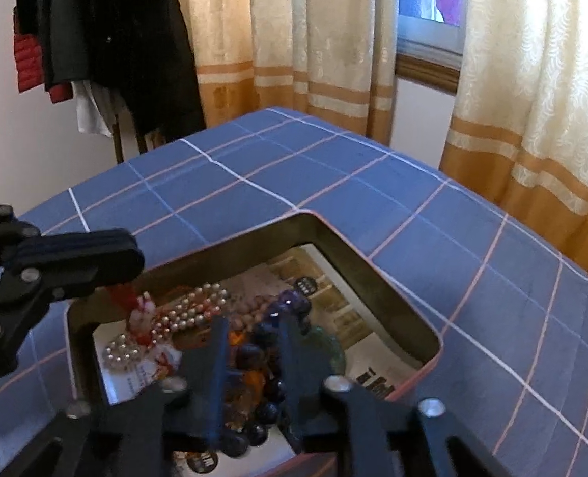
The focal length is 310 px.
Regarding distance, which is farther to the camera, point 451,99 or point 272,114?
point 451,99

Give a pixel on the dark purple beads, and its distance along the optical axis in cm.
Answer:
[266,413], 10.9 cm

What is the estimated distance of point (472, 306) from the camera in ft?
0.761

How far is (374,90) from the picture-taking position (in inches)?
27.49

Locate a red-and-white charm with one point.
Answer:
(139, 311)

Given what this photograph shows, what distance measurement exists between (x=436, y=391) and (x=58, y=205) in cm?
45.0

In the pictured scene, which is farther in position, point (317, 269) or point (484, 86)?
point (484, 86)

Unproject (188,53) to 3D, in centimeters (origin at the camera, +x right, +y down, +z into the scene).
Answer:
(-33.0, -62.6, 86.5)

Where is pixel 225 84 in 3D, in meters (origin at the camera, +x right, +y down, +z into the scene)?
(-0.213, -0.521, 0.938)

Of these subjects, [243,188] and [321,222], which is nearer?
[321,222]

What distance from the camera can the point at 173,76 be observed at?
846 mm

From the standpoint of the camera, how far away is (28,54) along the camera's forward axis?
658mm

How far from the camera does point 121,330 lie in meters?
0.199

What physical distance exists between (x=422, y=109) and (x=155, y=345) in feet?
2.597

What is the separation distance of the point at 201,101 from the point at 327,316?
0.990 metres

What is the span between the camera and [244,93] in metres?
0.983

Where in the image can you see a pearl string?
(176,317)

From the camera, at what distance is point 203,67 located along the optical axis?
90.5 centimetres

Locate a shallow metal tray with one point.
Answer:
(354, 270)

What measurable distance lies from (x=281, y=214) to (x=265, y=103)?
74.7cm

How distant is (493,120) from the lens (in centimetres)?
54.4
